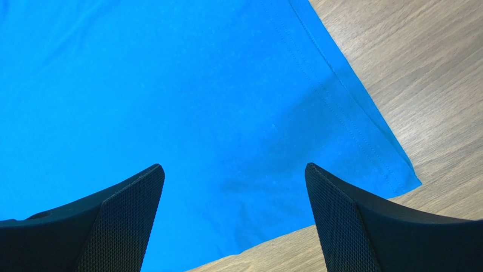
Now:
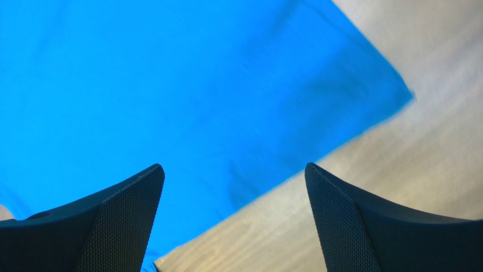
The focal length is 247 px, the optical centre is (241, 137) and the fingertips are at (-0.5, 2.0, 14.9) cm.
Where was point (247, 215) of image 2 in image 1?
[247, 256]
